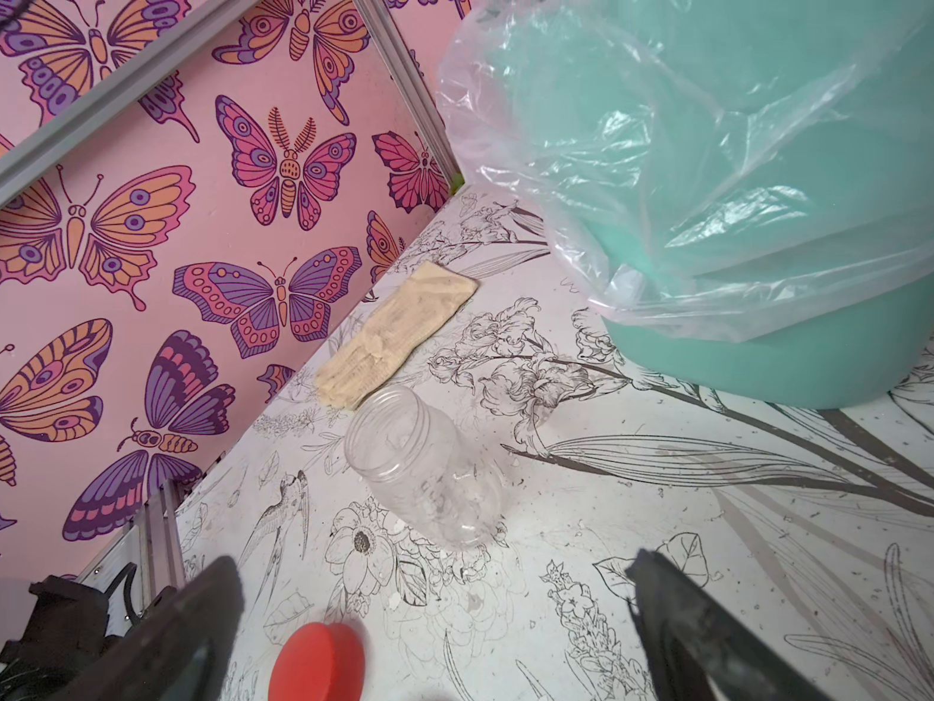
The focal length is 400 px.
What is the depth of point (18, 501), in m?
0.55
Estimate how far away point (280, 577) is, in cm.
40.5
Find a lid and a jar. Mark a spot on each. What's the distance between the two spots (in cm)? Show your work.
Lid: at (320, 665), depth ≈ 29.5 cm
Jar: at (431, 477), depth ≈ 25.9 cm
Offset in the image plane ≈ 16.2 cm
Depth offset = 29.5 - 25.9 = 3.6 cm
Distance = √(offset in the image plane² + depth offset²) = √(16.2² + 3.6²) = 16.6 cm
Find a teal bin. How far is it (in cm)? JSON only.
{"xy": [839, 358], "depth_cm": 21.0}
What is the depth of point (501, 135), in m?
0.18
